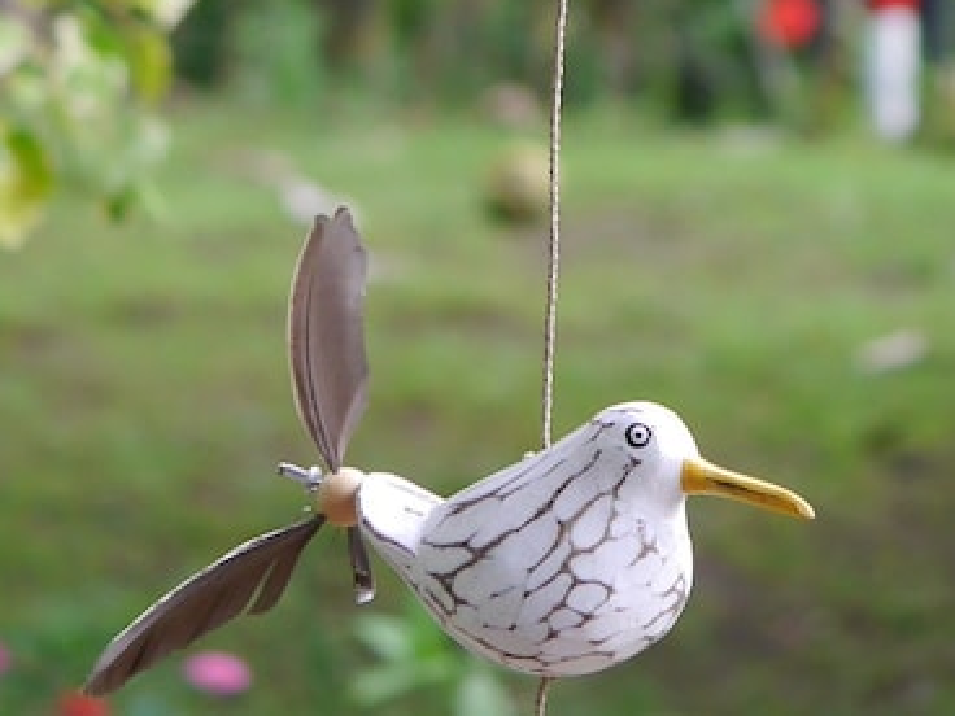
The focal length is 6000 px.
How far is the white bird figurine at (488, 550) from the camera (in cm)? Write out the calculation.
Endpoints: (299, 267), (813, 519)
Real span ≈ 18.3 cm
Span in pixels = sqrt((813 - 299)^2 + (519 - 267)^2) = 572 px
Depth = focal length * real span / span in pixels = 6000 * 18.3 / 572 = 192.0 cm
